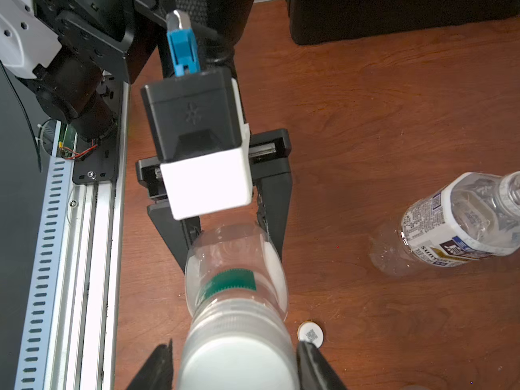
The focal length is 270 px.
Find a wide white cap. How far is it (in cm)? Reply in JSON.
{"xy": [237, 380], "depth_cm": 7.6}
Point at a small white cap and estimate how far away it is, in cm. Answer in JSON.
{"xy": [309, 332], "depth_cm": 33.3}
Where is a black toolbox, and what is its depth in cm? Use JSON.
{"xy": [338, 5], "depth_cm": 41.0}
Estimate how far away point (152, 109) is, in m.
0.085
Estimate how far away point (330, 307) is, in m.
0.349
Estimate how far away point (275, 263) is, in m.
0.144
